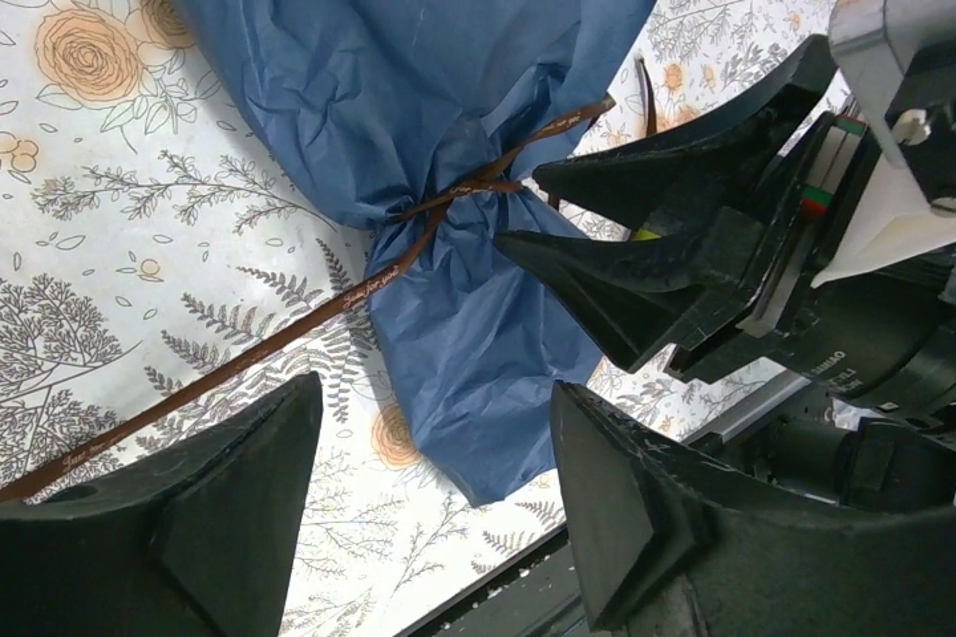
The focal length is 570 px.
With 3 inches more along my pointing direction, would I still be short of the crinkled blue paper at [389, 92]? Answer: Yes
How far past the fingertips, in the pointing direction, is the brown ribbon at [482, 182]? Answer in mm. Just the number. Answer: 145
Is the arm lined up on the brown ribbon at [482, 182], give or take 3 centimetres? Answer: No
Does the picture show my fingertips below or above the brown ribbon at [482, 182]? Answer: Below
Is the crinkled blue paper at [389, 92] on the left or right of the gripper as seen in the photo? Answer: left
